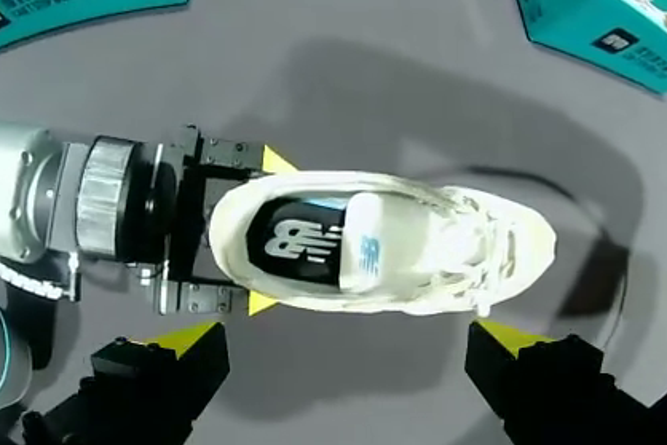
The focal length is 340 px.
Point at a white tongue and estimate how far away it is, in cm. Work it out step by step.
Position in the image: (398, 243)
Opposite edges: (408, 295), (414, 199)
Size in pixels = √((414 − 408)² + (295 − 199)²) = 96 px
Actual size ≈ 6.3 cm
Depth = focal length × actual size ÷ size in pixels = 340 × 6.3 ÷ 96 = 22.3 cm
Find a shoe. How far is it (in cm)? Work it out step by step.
Position in the image: (348, 243)
Opposite edges: (379, 311), (384, 176)
Size in pixels = √((384 − 379)² + (311 − 176)²) = 135 px
Actual size ≈ 8.4 cm
Depth = focal length × actual size ÷ size in pixels = 340 × 8.4 ÷ 135 = 21.2 cm
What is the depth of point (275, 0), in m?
0.294
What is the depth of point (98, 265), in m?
0.249
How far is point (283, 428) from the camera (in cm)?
26.8
